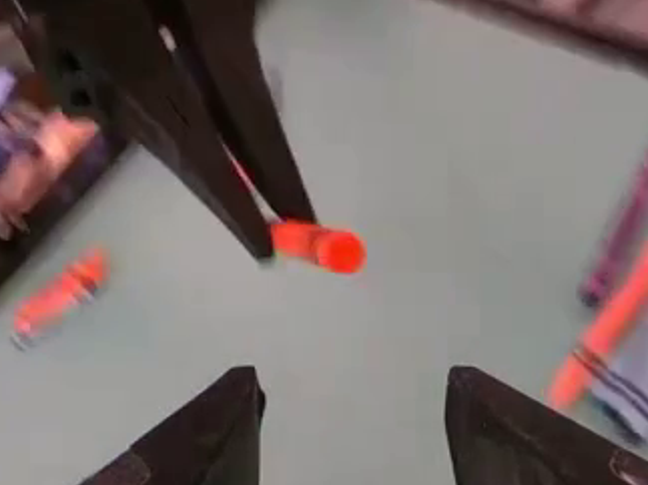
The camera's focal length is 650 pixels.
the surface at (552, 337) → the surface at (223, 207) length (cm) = 16
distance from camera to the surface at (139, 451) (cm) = 7
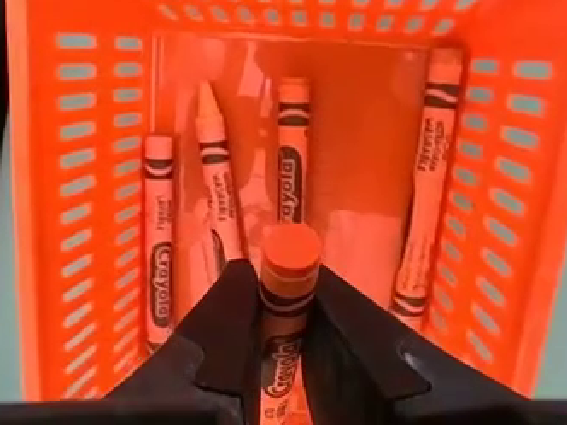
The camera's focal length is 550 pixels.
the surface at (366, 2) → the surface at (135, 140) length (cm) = 7
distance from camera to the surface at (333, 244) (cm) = 16
